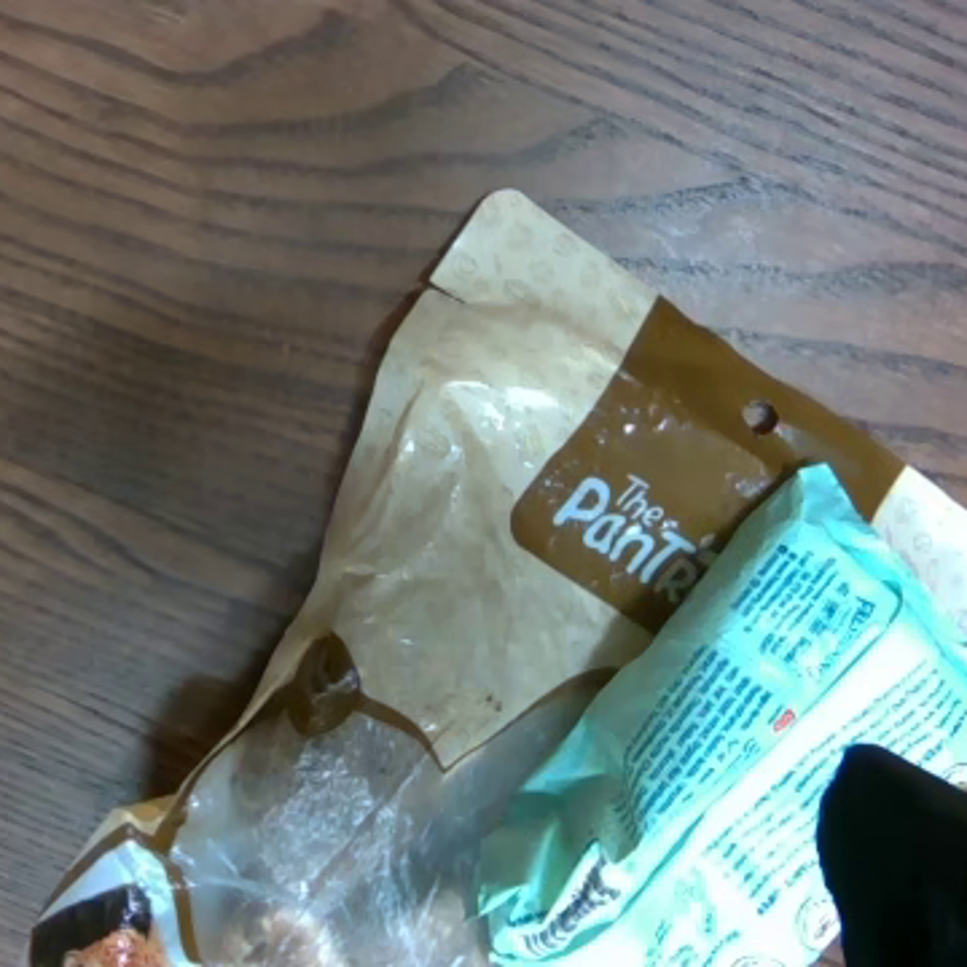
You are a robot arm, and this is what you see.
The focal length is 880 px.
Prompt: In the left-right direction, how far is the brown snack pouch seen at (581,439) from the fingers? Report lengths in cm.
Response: 4.8 cm right

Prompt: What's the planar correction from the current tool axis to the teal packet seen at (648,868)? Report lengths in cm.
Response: 5.9 cm right and 7.2 cm down

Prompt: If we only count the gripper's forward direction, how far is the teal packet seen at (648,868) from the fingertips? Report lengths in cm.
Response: 5.0 cm

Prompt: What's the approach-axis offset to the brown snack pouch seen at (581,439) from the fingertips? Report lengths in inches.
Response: 3.8 in

